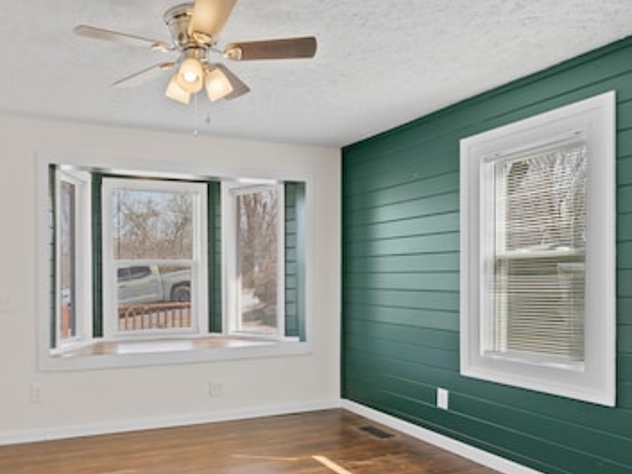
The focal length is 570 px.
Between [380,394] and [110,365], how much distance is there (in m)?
2.25

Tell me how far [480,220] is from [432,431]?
1563 millimetres

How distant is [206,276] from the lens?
5623mm

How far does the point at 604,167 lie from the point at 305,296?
2.66 meters

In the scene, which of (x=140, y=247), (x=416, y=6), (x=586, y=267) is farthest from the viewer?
(x=140, y=247)

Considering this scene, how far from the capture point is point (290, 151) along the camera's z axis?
17.2ft

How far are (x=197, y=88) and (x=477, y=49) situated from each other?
1.53 meters

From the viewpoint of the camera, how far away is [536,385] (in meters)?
3.53

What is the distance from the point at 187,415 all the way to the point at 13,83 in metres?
2.82

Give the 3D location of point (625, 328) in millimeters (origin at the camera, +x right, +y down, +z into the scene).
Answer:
(1528, 477, 3124)

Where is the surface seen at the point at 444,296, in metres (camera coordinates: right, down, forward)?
(0.90, 0.44, 4.27)

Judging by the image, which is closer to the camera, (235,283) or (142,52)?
(142,52)

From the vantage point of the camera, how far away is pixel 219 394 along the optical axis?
4.72m

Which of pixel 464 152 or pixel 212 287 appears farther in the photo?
pixel 212 287

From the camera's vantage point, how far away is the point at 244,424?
4579mm

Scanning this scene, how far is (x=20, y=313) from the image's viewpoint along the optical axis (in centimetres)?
391

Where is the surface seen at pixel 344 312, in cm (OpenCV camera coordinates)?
(24, 71, 535)

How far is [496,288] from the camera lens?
155 inches

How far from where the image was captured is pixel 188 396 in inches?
180

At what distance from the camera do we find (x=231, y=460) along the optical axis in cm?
363

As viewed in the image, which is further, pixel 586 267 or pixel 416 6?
pixel 586 267

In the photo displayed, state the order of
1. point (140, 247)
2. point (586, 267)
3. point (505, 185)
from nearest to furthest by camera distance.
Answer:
1. point (586, 267)
2. point (505, 185)
3. point (140, 247)

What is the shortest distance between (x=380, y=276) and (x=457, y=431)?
1420 mm
